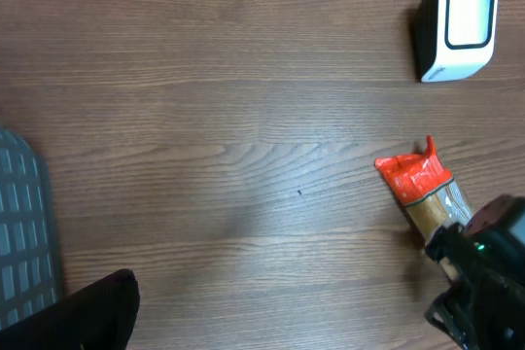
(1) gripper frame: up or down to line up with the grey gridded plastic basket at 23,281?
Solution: down
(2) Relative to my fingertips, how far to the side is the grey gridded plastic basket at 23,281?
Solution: left: 0.248 metres
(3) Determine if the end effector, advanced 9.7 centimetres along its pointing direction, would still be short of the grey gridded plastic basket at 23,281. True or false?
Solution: true
